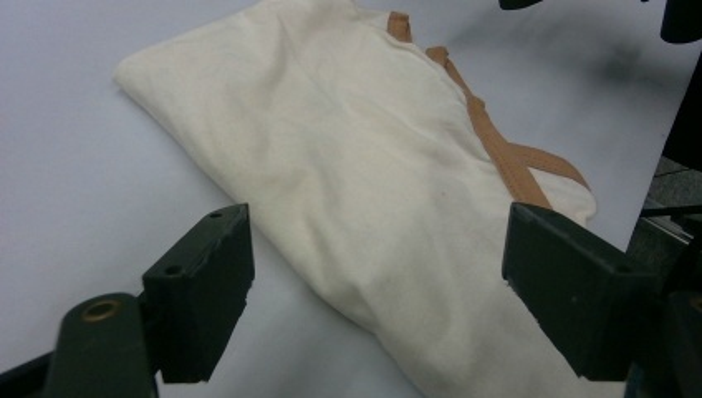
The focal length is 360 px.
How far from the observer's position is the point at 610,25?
0.283 meters

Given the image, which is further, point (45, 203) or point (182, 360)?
point (45, 203)

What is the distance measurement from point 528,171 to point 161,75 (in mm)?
178

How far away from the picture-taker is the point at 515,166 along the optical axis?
0.167 metres

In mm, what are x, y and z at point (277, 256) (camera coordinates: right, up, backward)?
(-29, -23, -144)

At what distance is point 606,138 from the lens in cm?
20.9

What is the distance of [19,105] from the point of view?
168 millimetres

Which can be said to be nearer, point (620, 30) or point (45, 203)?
point (45, 203)

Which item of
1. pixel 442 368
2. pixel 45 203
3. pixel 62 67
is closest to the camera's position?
pixel 442 368

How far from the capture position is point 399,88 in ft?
0.614

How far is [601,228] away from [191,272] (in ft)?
0.609

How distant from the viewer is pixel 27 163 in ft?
0.499

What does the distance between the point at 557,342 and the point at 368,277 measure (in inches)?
2.31

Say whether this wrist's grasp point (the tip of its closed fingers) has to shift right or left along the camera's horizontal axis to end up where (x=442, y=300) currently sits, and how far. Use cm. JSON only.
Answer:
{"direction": "right", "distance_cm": 2.3}

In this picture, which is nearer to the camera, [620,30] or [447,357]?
[447,357]

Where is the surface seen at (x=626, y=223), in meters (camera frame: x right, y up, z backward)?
(0.137, -0.012, -0.177)

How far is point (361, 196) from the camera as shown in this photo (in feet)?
0.485

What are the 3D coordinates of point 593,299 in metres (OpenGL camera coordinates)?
(0.046, -0.019, -0.067)

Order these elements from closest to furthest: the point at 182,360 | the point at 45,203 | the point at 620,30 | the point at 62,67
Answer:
1. the point at 182,360
2. the point at 45,203
3. the point at 62,67
4. the point at 620,30

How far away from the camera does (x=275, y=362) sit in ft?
0.404

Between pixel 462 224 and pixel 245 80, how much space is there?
116 mm

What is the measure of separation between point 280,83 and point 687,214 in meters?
1.225

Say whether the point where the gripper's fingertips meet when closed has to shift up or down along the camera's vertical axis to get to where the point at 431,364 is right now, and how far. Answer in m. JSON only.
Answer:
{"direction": "down", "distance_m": 0.046}

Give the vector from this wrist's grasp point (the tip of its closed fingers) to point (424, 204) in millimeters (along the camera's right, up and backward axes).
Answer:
(21, 5, -37)

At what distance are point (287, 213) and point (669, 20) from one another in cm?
26.0

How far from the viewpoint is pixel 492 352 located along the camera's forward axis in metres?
0.123

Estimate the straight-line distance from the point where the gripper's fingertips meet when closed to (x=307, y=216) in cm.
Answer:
3.4
